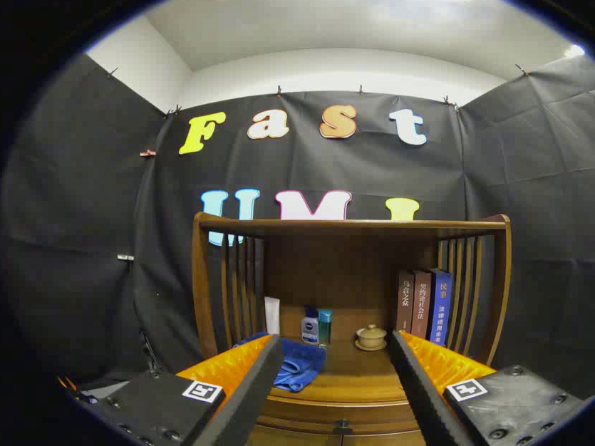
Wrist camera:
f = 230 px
The distance separating the top shelf near (350, 224) and the saucer near (369, 348) is roughly 43.5 cm.
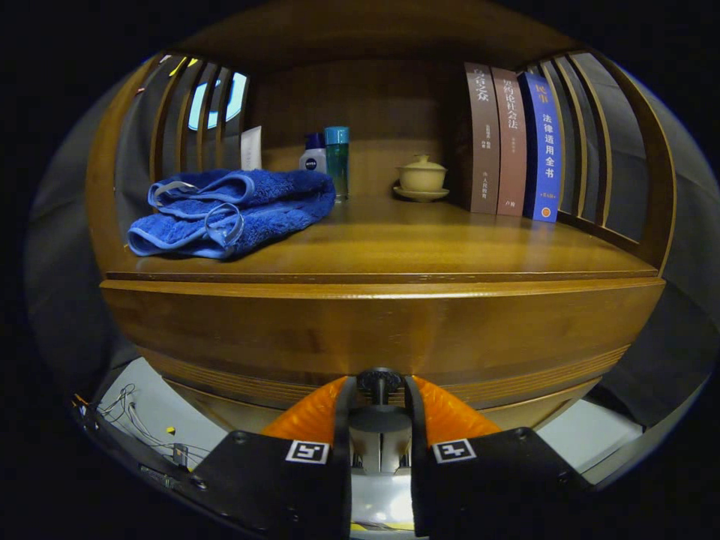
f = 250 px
The distance separating the saucer near (421, 197) and the taller teal bottle near (337, 161) is roughly 14.2 cm.
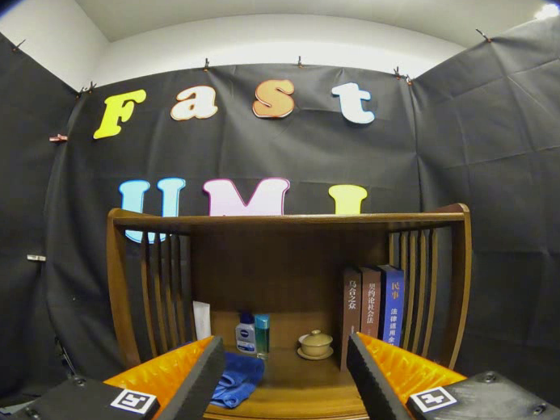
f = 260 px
The distance separating pixel (363, 190) and the small bottles near (251, 333) is roughly 80.2 cm.
